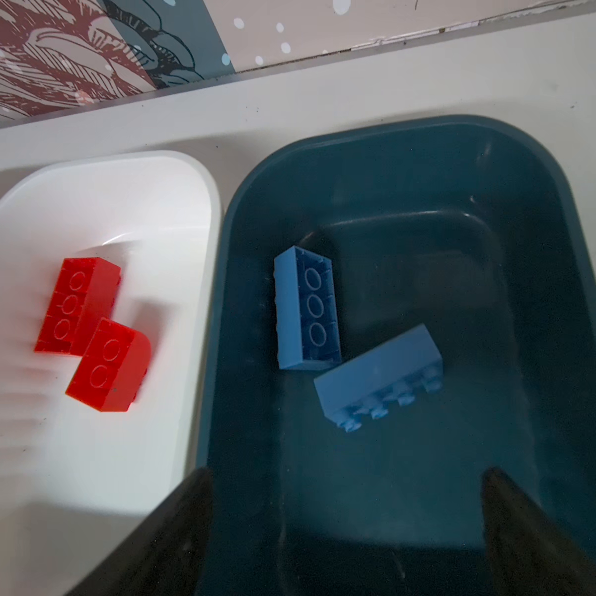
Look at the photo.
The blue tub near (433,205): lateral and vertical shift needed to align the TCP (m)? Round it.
right by 0.06, up by 0.04
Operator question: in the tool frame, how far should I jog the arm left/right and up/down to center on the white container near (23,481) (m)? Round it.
left by 0.21, down by 0.11
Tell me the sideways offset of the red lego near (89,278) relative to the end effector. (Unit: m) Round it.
left by 0.18
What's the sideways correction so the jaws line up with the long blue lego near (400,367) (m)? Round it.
right by 0.03
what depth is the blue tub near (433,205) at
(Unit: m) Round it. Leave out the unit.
0.21
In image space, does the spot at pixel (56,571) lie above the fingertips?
no
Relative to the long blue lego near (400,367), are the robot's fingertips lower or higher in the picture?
lower
